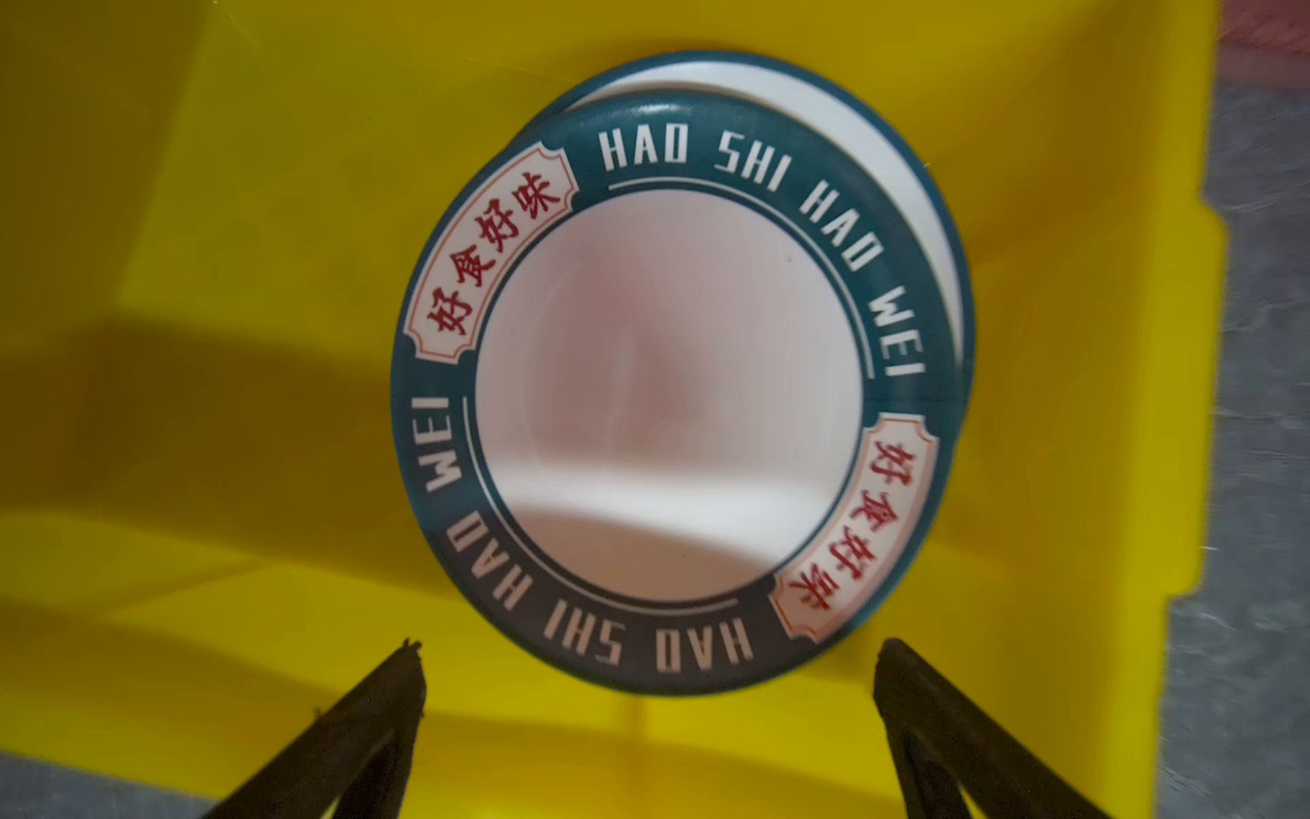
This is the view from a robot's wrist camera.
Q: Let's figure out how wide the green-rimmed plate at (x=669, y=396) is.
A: 0.179 m
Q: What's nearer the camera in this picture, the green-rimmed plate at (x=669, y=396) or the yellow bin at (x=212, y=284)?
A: the green-rimmed plate
